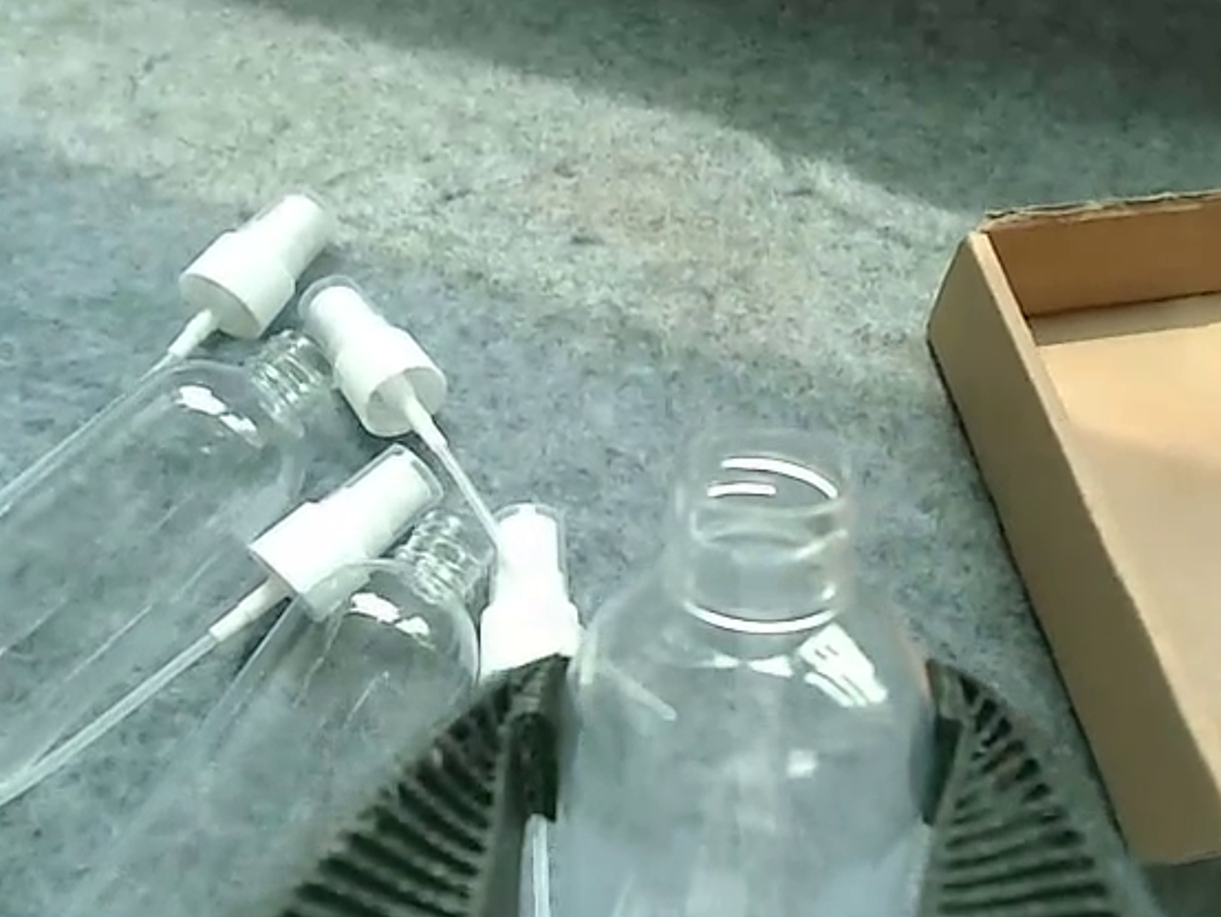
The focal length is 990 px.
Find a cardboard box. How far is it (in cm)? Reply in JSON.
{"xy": [1116, 563], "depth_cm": 21.4}
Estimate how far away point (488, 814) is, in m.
0.098
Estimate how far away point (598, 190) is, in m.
0.300
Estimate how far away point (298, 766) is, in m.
0.217
